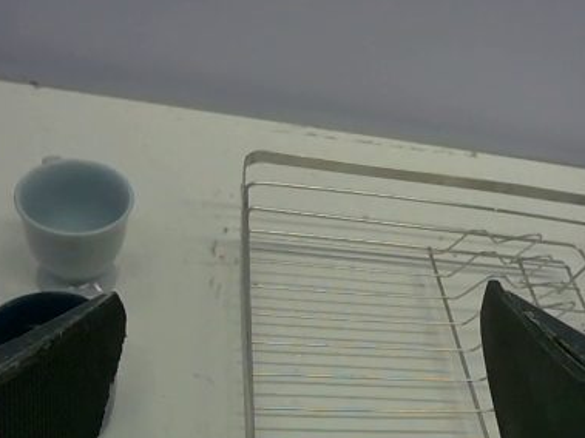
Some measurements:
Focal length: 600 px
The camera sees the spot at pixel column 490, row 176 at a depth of 79.2 centimetres.
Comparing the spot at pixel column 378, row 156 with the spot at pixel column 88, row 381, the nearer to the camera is the spot at pixel column 88, row 381.
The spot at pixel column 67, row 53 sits 73.4 centimetres from the camera.
